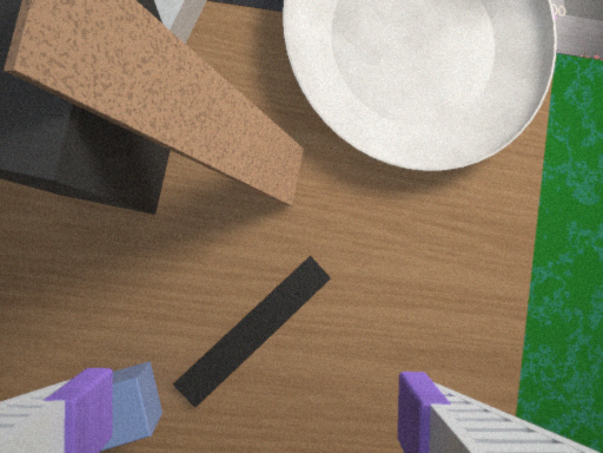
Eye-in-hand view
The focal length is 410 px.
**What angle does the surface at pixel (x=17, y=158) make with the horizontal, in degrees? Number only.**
0

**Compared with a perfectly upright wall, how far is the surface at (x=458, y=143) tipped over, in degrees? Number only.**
71

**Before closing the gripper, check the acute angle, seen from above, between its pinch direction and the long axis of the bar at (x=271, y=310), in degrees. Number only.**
43

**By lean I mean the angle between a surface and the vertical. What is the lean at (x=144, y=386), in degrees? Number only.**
1

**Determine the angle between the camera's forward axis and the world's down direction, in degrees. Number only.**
8

